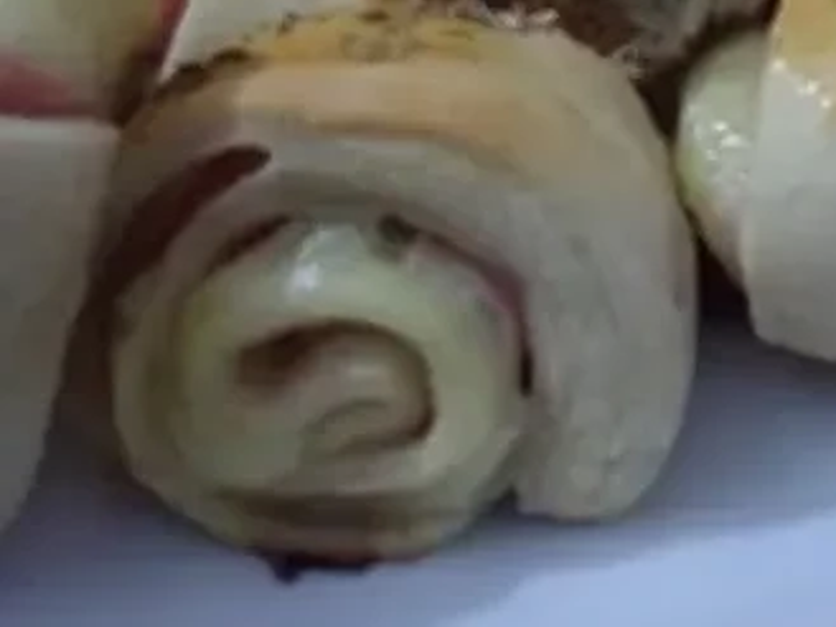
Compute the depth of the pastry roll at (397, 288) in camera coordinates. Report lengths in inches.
14.3 inches
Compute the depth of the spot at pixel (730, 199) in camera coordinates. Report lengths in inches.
14.9 inches
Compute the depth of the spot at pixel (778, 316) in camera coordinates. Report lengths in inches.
14.8 inches
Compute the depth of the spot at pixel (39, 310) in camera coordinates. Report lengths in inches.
14.2 inches
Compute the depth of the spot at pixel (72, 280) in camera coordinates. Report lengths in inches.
14.2 inches
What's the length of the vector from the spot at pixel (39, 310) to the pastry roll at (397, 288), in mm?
28 millimeters
